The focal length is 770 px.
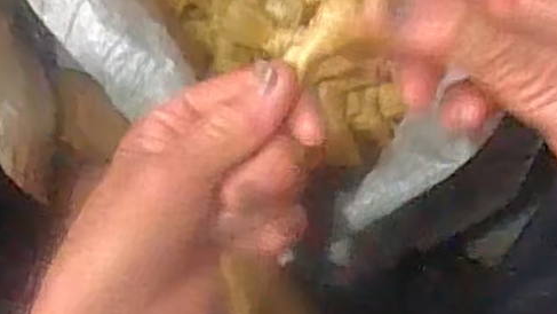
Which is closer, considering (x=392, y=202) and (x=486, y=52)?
(x=486, y=52)

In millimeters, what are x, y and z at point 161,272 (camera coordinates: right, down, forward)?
(-39, 38, 261)

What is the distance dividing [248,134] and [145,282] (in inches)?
2.34

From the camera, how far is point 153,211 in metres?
0.255

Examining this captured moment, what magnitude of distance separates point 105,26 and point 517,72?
0.687ft

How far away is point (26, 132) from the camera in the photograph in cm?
58.8

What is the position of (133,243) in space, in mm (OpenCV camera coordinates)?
(-47, 28, 254)

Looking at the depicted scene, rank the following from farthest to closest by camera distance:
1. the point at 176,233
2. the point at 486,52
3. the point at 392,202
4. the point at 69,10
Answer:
the point at 69,10 > the point at 392,202 > the point at 176,233 > the point at 486,52

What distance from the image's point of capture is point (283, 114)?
26.5cm

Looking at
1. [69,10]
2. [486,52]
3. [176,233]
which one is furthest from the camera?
[69,10]

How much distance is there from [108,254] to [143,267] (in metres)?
0.012

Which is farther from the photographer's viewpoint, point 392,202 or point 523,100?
point 392,202

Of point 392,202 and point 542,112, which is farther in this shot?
point 392,202

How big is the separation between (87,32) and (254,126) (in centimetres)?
14.9

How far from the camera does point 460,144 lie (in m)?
0.337

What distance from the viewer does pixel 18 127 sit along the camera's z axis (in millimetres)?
582

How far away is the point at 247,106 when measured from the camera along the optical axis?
262 millimetres

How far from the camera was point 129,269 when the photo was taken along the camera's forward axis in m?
0.254

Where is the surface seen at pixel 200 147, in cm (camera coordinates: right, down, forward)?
(-2.5, -0.3, 25.9)

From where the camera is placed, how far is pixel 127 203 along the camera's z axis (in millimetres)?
257

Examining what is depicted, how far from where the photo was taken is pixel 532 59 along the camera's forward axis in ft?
0.766

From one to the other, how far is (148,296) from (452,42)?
0.423 feet

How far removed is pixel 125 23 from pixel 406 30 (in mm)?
177
